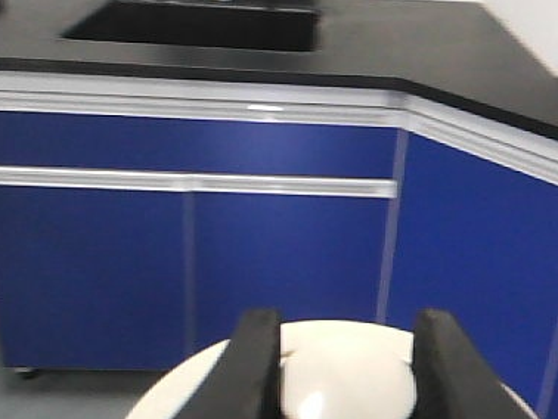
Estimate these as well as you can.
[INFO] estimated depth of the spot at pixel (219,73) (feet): 4
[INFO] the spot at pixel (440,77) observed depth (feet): 4
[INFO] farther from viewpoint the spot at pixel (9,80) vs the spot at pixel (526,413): spot at pixel (9,80)
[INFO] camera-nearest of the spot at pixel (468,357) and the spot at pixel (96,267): spot at pixel (468,357)
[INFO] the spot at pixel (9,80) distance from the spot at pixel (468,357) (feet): 4
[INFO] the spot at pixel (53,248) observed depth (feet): 5
